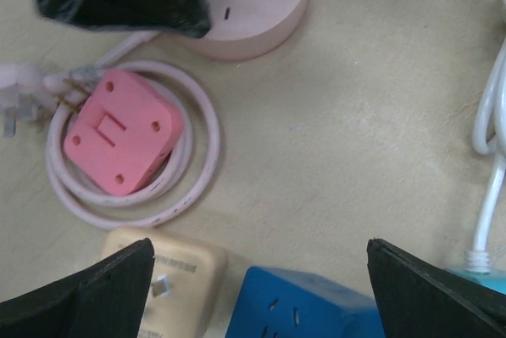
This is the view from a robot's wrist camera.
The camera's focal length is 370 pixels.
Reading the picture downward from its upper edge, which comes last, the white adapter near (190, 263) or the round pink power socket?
the white adapter

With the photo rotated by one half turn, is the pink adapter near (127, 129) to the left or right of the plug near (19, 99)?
left

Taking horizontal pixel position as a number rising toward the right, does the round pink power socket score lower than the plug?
no

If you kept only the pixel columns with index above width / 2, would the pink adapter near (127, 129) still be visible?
no

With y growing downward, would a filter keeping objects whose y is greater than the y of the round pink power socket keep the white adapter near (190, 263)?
yes

